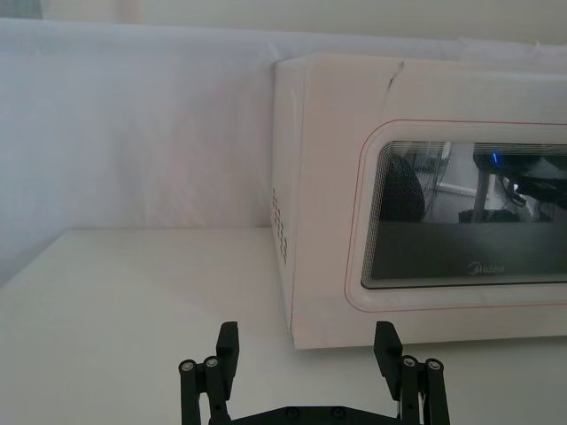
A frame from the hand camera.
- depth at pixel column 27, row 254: 55 cm
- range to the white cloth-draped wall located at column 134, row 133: 51 cm
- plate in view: NO
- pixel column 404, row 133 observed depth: 24 cm
